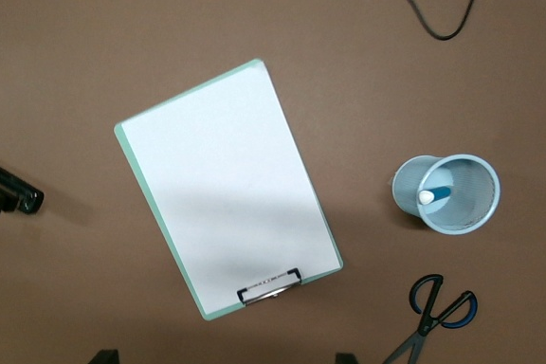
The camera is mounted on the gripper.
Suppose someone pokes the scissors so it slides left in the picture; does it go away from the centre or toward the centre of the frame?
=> toward the centre
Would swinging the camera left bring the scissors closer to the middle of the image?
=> no
